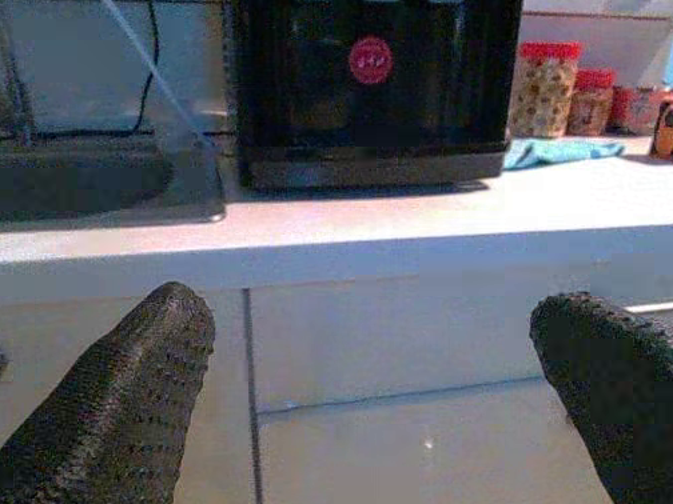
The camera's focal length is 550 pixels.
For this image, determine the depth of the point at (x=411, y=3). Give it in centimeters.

It's about 53.2 centimeters away.

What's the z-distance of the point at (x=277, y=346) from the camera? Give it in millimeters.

The camera is 449 millimeters from the point at (x=277, y=346).

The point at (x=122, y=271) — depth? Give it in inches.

Roughly 15.3 inches from the viewpoint.

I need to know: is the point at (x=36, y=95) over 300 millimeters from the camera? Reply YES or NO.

YES

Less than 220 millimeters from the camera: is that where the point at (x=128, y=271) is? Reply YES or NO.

NO

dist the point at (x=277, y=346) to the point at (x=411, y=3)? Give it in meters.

Estimated: 0.354 meters.

